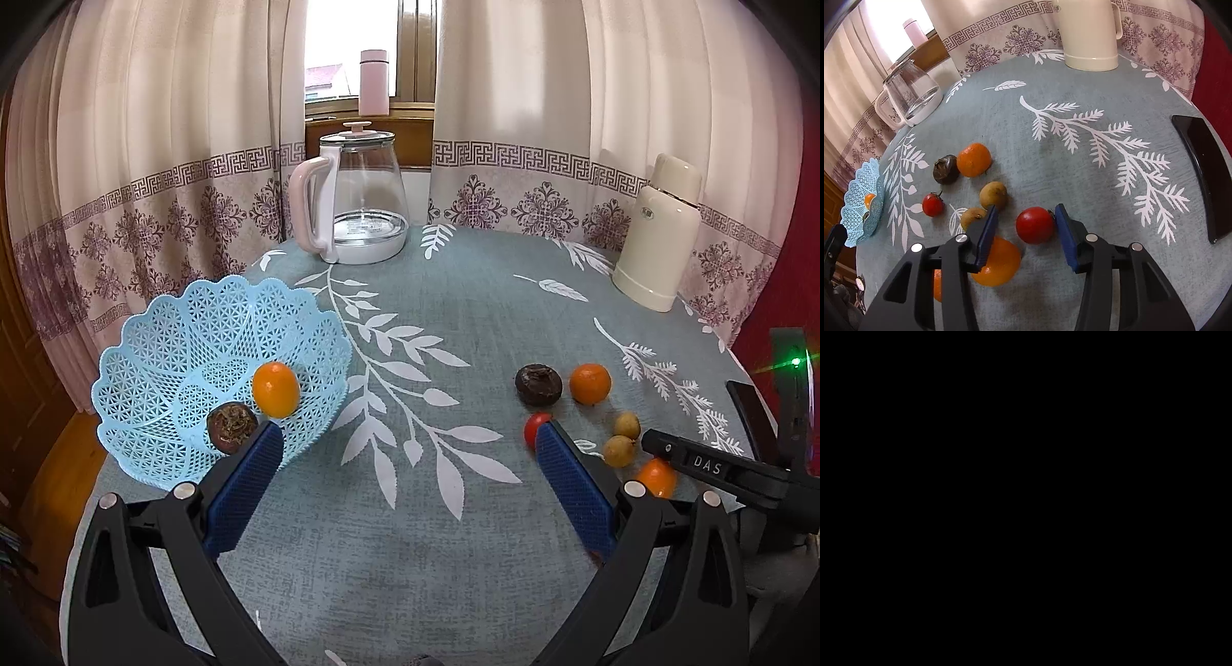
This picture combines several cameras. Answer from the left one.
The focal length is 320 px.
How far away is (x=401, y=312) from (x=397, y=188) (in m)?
0.22

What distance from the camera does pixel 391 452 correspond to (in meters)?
0.22

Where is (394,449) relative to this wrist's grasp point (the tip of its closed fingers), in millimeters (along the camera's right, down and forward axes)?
(-8, 48, 88)

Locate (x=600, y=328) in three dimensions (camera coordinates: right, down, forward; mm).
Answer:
(236, -9, 334)

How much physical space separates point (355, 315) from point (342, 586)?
26.7 cm

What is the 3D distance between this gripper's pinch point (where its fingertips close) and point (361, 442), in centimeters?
10.7

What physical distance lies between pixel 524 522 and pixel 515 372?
147 millimetres

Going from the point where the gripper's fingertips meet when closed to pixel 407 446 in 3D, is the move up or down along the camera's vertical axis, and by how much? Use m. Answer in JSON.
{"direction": "down", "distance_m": 0.046}

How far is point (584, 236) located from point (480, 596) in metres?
0.68

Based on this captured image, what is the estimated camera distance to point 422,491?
192mm

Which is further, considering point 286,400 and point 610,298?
point 610,298

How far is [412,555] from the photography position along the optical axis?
0.15 m

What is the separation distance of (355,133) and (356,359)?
32.1cm

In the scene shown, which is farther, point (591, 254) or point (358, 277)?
point (591, 254)

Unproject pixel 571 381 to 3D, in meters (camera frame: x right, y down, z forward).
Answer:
(0.146, 0.040, 0.253)

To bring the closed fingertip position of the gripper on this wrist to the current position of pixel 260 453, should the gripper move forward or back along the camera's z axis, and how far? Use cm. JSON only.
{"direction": "back", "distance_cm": 4.0}

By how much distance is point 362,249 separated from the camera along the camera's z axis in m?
0.45

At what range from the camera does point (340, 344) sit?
0.794 ft

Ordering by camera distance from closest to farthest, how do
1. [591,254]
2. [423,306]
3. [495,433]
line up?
[495,433], [423,306], [591,254]

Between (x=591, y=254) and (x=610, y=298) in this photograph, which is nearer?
(x=610, y=298)

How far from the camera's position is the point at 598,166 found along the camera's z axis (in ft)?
1.68

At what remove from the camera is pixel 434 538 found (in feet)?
0.54

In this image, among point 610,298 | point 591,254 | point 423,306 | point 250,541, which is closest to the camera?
point 250,541

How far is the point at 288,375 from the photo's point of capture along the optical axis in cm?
22.1

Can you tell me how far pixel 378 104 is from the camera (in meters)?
0.53

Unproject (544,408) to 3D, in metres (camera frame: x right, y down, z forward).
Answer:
(0.119, 0.063, 0.250)

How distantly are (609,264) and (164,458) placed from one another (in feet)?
2.27
